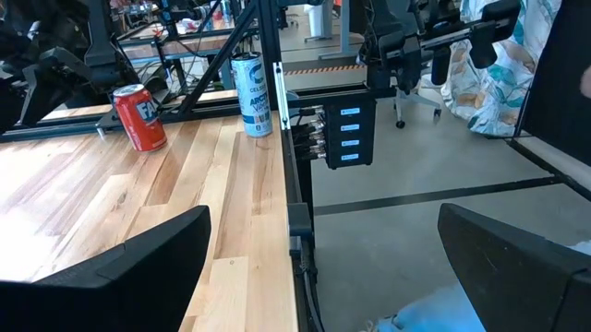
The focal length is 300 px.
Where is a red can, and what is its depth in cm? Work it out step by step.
Position in the image: (134, 102)
Edges: (127, 86), (152, 149)
Apparent span = √((152 - 127)² + (149 - 86)²) = 68 px
Actual span ≈ 12.7 cm
Distance = focal length · actual span / apparent span = 300 · 12.7 / 68 = 56.0 cm
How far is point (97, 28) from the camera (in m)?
0.581
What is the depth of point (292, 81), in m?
3.002
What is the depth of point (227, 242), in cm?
38.7
